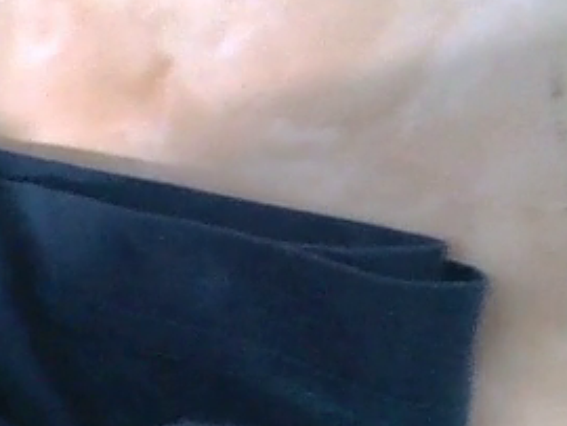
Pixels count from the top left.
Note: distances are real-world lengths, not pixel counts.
What is the Euclidean distance between the spot at pixel [250, 55] and the spot at pixel [328, 13]? Answer: 1.5 centimeters
Tell me how far it is between the spot at pixel [68, 32] and the spot at pixel [372, 418]. Answer: About 9.3 centimeters, straight-line.
Order the spot at pixel [372, 418] and the spot at pixel [68, 32] by distance to the camera: which is closest? Answer: The spot at pixel [372, 418] is closer.
